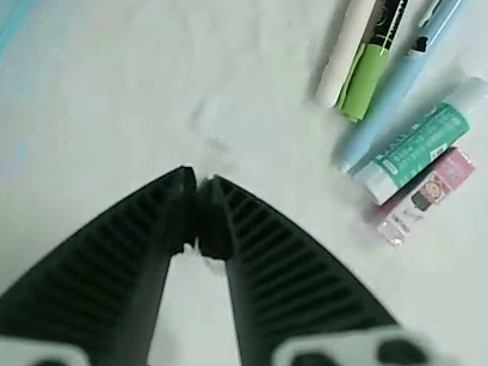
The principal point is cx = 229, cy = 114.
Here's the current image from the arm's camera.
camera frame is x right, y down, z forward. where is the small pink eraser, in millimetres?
86, 46, 261
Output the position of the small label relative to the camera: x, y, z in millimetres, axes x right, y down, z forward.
89, 17, 256
